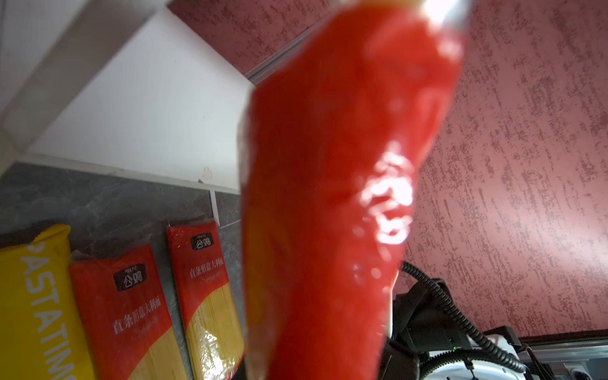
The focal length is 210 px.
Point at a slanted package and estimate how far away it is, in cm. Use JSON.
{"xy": [214, 335], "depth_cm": 31.6}
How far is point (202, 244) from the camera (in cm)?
33.9
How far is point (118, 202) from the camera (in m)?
0.281
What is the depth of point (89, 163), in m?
0.131
